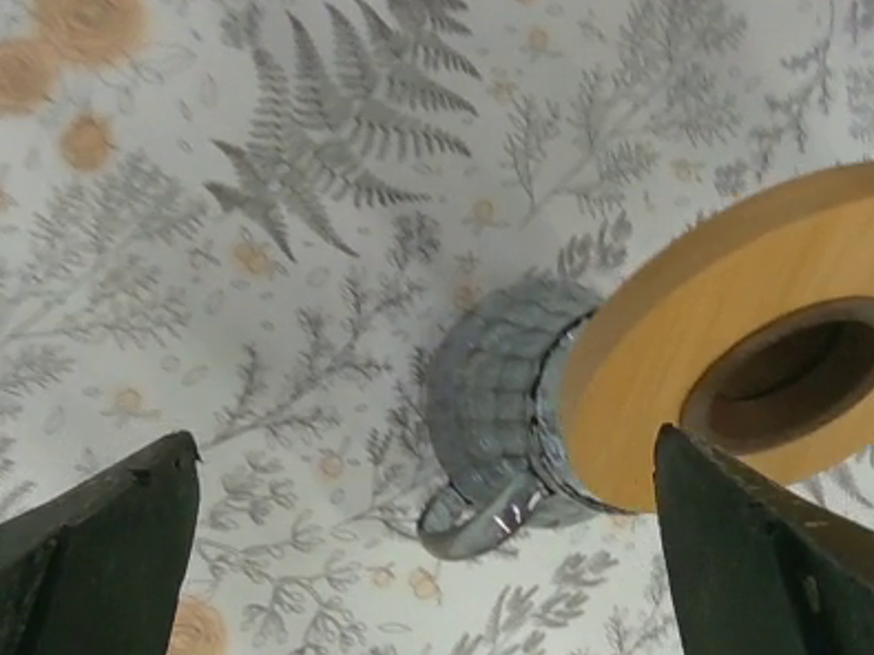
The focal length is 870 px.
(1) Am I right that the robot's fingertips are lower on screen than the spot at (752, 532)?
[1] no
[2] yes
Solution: 1
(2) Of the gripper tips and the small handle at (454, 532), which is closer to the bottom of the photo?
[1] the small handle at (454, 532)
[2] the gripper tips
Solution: 1
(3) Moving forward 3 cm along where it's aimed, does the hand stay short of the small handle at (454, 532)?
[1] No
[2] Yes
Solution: 2
